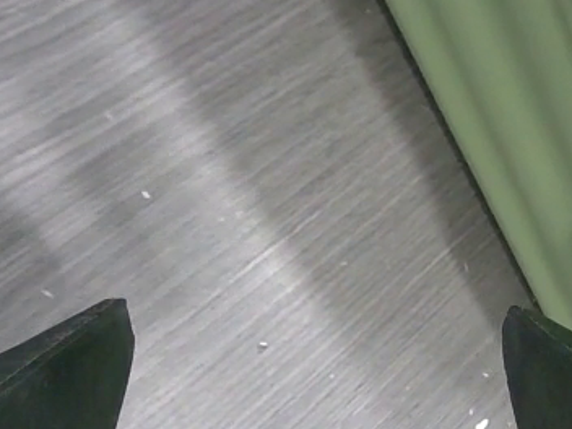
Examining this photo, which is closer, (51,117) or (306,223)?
(51,117)

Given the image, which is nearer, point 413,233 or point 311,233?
point 311,233

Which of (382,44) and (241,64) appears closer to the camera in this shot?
(241,64)

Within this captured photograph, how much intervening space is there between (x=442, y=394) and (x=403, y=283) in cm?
6.0

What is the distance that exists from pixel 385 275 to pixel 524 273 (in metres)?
0.068

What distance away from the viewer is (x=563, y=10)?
0.531 feet

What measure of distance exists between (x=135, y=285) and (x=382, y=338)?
0.108 meters

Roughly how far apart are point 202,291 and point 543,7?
0.456 ft

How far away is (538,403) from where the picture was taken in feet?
0.395

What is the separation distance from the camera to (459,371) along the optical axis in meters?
0.287

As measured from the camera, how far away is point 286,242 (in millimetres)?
237

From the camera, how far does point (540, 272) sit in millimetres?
259

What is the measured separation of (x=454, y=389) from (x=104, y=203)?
0.179 meters

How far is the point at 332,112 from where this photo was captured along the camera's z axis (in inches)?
9.48

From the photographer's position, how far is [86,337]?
0.121 metres

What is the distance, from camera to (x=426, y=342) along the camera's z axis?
10.85 inches

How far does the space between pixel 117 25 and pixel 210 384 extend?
12.4 centimetres

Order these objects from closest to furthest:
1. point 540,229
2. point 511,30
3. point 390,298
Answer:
point 511,30
point 540,229
point 390,298

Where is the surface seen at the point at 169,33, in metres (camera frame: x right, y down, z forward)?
(-0.037, -0.058, 0.209)

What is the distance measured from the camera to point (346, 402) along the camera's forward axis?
25.8 centimetres

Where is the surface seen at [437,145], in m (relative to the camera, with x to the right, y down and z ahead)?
(0.064, -0.029, 0.267)

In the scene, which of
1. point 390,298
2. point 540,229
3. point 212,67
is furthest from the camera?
point 390,298

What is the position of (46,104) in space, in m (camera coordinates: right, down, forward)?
(-0.070, -0.032, 0.194)
